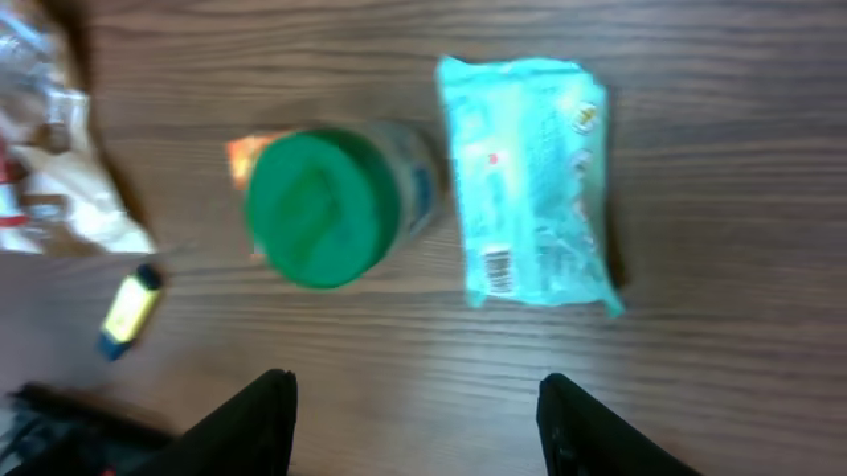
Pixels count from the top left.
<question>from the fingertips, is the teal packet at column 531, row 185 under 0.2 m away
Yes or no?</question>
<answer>yes</answer>
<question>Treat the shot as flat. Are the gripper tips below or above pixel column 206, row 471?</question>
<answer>above</answer>
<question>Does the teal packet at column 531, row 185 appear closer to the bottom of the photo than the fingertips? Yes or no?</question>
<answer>no</answer>
